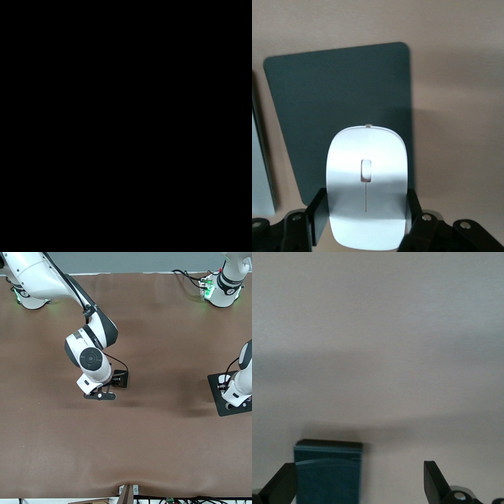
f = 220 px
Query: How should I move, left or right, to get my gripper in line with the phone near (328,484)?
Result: Left.
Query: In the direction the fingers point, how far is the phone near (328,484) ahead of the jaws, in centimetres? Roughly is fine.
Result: About 6 cm.
